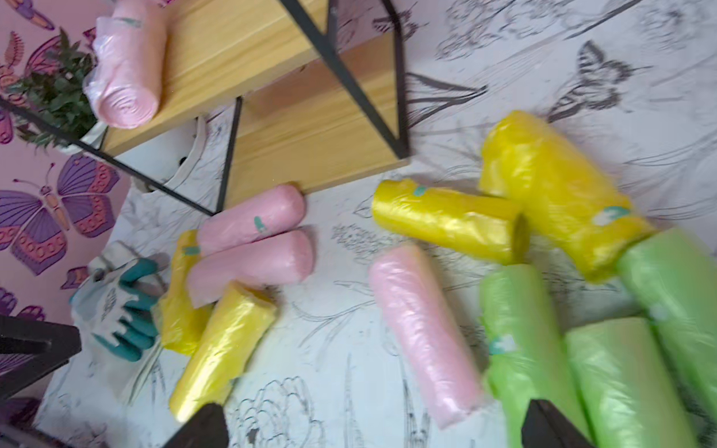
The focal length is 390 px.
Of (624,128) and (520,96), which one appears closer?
(624,128)

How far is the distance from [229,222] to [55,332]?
0.252 meters

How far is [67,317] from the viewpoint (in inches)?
28.06

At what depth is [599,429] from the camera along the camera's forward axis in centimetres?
23.5

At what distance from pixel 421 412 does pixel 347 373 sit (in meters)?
0.080

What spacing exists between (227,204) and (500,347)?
0.408 meters

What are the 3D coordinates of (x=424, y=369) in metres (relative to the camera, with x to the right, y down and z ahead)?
(0.051, 0.102, 0.298)

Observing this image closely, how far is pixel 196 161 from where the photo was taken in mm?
645

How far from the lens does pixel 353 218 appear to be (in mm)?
440

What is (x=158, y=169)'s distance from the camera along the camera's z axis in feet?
2.084

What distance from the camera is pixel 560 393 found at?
249mm

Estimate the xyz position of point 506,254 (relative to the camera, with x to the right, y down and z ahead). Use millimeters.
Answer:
(115, 21, 297)

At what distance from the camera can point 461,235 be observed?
1.048ft

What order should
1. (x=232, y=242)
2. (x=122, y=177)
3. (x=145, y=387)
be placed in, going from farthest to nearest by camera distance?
(x=122, y=177), (x=145, y=387), (x=232, y=242)

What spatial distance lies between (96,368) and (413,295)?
51.1 cm

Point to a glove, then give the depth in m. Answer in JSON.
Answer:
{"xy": [117, 307], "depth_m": 0.557}

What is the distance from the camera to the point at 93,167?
2.457 ft

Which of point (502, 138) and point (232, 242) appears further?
point (232, 242)
